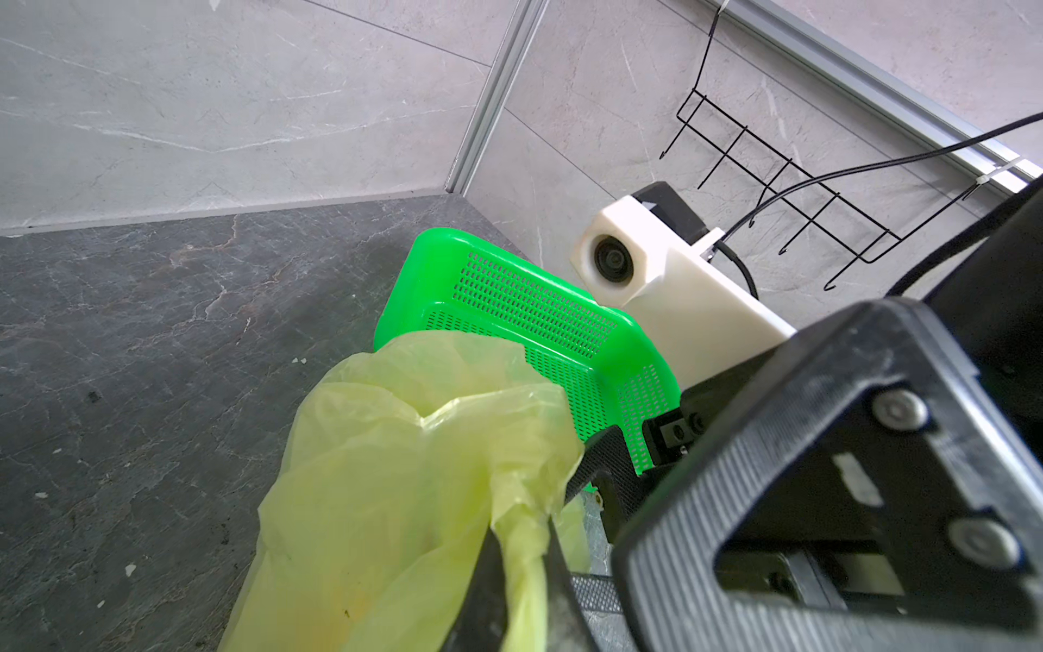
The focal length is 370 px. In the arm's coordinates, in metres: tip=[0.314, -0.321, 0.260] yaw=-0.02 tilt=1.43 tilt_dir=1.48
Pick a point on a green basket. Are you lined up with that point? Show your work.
Green basket: at (465, 286)
Spot straight below the gripper: below the picture
Error right in the picture ≈ 0.007 m
Error up in the picture ≈ 0.380 m
Picture right, in the arm's axes = (cos(yaw), sin(yaw)) = (cos(-0.02), sin(-0.02)) = (1.000, -0.020)
Picture up, in the arm's axes = (-sin(yaw), cos(yaw)) = (0.020, 1.000)
Move = error right × picture right + error up × picture up = 0.007 × (1.000, -0.020) + 0.380 × (0.020, 1.000) = (0.015, 0.380) m
Target = tip + move = (0.314, -0.321) + (0.015, 0.380) = (0.329, 0.059) m
Distance to move = √(0.015² + 0.380²) = 0.380 m
Lined up (within 0.02 m)? 0.380 ≥ 0.02, so no
